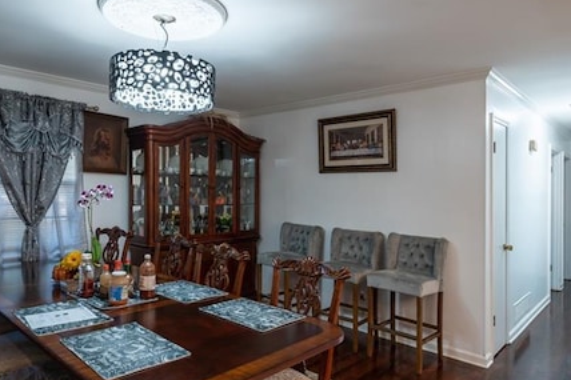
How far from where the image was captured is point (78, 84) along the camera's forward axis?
3549 millimetres

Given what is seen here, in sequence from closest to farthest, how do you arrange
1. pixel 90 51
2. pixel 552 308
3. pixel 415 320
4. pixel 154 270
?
pixel 154 270, pixel 90 51, pixel 415 320, pixel 552 308

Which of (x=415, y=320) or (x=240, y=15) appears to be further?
(x=415, y=320)

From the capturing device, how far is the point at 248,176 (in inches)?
191

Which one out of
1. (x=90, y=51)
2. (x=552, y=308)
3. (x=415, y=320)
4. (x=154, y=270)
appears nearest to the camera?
(x=154, y=270)

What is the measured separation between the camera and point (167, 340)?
156cm

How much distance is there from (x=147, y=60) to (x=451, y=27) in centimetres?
175

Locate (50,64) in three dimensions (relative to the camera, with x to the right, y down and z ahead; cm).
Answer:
(-184, -97, 305)

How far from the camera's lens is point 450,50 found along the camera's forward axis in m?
2.87

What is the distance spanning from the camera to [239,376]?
1.31 meters

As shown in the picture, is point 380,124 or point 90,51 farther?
point 380,124

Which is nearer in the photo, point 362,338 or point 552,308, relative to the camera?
point 362,338

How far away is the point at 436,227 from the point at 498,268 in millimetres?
612

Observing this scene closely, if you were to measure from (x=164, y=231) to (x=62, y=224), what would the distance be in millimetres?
926

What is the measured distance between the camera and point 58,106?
3.33m

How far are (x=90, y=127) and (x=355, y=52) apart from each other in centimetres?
243

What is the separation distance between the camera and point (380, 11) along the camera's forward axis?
2265 millimetres

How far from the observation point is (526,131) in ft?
14.4

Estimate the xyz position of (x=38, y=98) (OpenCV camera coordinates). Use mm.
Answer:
(-2051, -759, 3217)

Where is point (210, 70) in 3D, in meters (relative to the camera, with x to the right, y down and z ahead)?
(-0.41, -0.65, 2.19)

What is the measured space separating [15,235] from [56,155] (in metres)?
0.74

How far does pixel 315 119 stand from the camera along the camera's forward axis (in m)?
4.37

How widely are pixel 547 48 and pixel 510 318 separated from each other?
92.3 inches
